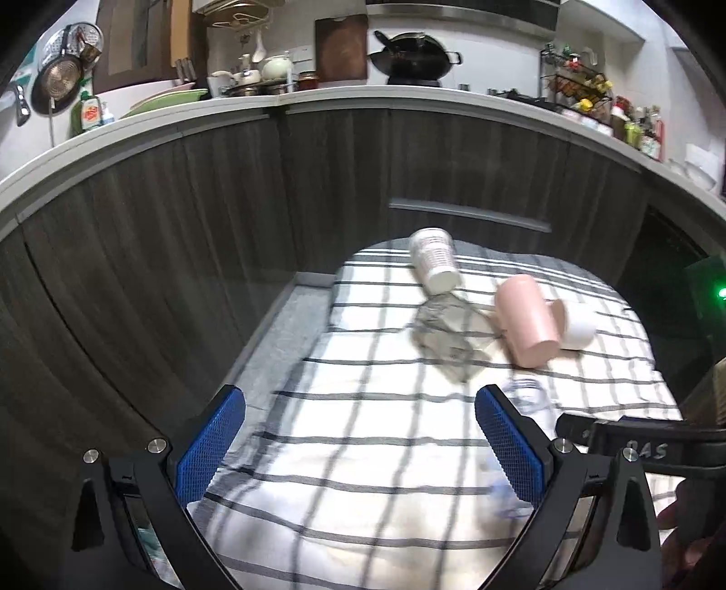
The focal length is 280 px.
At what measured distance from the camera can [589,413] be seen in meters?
0.233

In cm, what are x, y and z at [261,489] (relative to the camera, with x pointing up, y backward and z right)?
(-16.2, -19.9, -8.8)

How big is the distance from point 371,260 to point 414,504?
1.278ft

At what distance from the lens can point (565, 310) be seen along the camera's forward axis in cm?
28.5

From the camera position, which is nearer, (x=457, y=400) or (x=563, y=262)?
(x=457, y=400)

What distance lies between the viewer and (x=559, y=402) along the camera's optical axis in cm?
25.3

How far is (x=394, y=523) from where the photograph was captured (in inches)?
6.99

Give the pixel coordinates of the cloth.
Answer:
(363, 435)

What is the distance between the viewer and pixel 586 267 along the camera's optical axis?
0.824m

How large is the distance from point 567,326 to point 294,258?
103.7cm

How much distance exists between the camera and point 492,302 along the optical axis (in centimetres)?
39.5

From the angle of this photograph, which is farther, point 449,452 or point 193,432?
point 449,452

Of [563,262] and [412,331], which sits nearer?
[412,331]

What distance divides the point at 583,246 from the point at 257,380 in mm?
1273

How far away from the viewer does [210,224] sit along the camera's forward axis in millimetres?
601

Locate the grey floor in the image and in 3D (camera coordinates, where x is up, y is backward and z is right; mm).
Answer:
(280, 331), at (-87, -1035, -301)

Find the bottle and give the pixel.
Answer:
(529, 399)

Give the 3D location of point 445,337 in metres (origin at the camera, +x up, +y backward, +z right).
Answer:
(-0.036, -0.334, 0.106)

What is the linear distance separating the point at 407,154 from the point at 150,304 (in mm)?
814

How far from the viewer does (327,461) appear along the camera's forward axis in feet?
0.736
